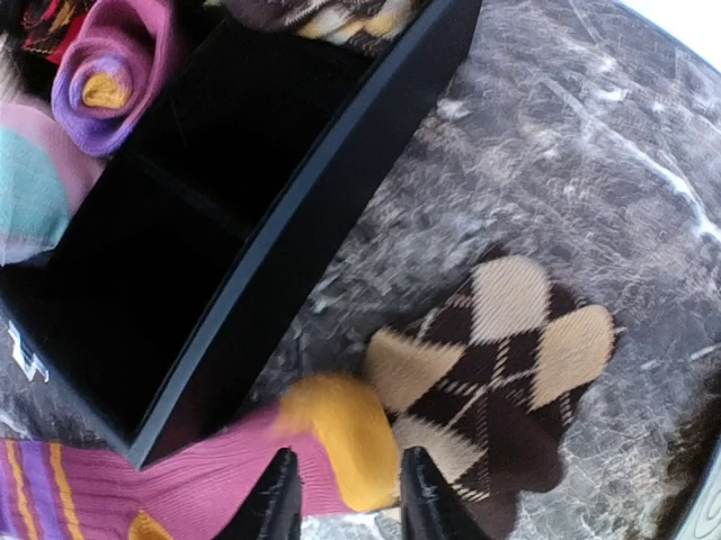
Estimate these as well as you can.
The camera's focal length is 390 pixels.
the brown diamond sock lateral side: Right
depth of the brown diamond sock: 13.2 cm
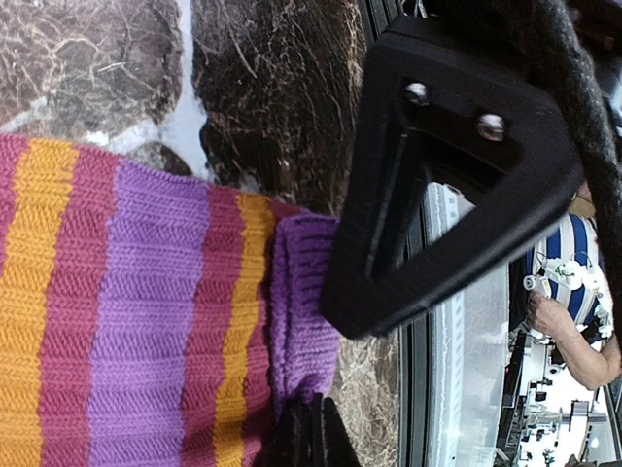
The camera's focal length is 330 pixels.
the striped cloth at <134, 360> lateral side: Left
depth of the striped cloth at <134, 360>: 5.8 cm
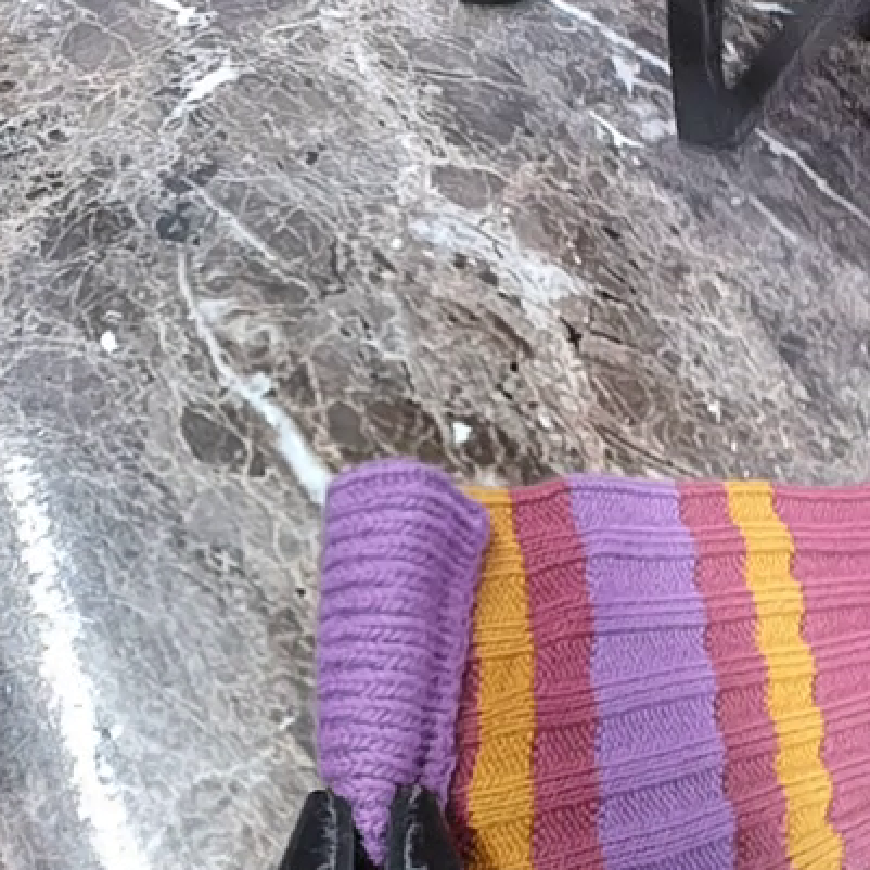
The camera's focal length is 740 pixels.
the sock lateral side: Right
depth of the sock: 10.2 cm
